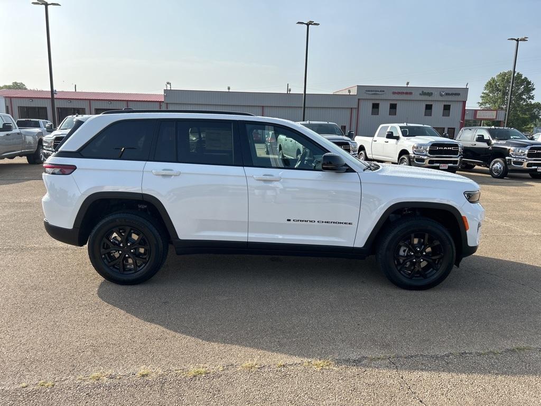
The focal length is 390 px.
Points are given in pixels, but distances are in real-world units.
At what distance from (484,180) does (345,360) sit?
13.5 meters

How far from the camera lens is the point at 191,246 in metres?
4.25

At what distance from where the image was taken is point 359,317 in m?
3.65

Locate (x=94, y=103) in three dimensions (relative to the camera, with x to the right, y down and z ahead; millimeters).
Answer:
(-19514, -11063, 43344)

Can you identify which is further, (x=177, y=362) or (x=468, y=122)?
(x=468, y=122)

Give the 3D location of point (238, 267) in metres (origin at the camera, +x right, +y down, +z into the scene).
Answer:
(-0.40, 0.81, 4.92)

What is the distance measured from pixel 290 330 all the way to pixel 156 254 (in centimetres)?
171

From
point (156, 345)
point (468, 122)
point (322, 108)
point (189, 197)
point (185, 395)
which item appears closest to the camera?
point (185, 395)

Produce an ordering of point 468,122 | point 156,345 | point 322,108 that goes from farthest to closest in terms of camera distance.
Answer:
1. point 468,122
2. point 322,108
3. point 156,345

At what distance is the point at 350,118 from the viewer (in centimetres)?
4394

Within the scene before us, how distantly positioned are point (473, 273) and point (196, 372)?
3.72m

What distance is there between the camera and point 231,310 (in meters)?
3.76

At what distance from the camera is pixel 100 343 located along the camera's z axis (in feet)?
10.4

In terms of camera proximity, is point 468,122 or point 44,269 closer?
point 44,269

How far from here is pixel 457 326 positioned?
3541 mm

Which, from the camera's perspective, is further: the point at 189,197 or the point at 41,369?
the point at 189,197

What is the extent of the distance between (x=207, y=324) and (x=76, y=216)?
6.27 ft

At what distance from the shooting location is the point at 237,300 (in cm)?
399

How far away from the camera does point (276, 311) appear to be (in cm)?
375

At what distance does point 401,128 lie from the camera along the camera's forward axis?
50.7 ft

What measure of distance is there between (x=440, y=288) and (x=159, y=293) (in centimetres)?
310

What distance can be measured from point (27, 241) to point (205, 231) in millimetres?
3256

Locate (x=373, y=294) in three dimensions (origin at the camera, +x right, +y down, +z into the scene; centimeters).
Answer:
(110, 98, 418)
